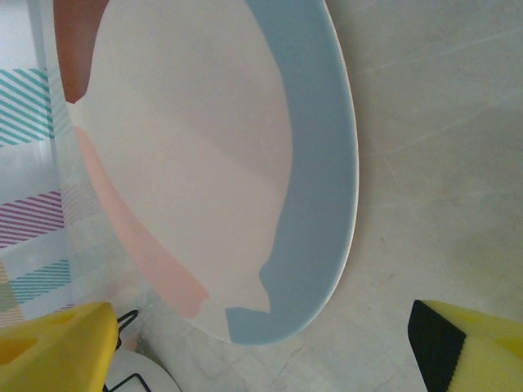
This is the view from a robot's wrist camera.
**Question:** Robot, is the plate at pixel (211,112) under 20 cm from your finger tips? Format: JSON
**Answer:** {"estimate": true}

